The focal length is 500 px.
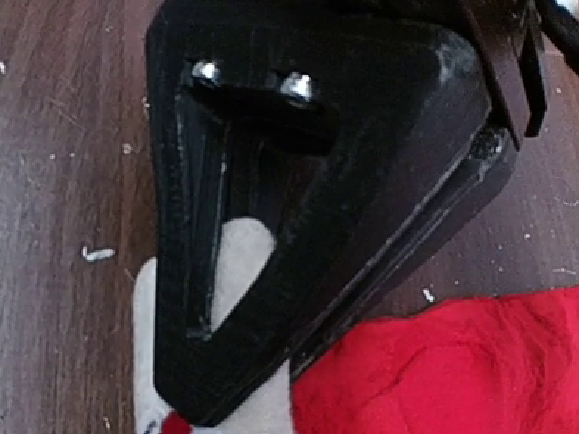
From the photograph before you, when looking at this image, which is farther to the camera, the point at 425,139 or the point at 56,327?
the point at 56,327

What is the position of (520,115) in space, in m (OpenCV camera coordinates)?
(0.045, -0.020, 0.089)

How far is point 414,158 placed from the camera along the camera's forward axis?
68mm

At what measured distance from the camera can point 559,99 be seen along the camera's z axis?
0.264m

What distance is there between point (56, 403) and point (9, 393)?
0.011 meters

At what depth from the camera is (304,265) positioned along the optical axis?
0.076 m

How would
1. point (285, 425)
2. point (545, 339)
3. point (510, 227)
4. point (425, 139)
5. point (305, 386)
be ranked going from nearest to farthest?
1. point (425, 139)
2. point (285, 425)
3. point (305, 386)
4. point (545, 339)
5. point (510, 227)

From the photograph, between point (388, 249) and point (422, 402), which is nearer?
point (388, 249)

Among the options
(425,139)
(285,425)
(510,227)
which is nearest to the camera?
(425,139)

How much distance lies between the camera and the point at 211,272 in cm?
8.9

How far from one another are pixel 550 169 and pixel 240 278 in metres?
0.195

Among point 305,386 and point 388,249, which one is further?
point 305,386

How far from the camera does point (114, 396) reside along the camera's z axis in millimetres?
104

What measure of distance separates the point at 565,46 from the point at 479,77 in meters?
0.020

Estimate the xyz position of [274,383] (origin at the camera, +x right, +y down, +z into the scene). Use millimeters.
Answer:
(-2, 31, 89)

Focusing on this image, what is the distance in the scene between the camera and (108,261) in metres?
0.116

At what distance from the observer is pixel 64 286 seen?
0.357 feet

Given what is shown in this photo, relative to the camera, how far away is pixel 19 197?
0.368 feet

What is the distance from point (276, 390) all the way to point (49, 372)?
5.3 centimetres

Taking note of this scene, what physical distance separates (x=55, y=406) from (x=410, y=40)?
0.100 m

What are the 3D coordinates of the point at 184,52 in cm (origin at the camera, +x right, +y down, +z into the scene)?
(-1.8, -3.0, 8.6)

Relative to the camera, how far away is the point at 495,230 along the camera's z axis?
185 mm

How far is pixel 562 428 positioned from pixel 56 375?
0.524 ft
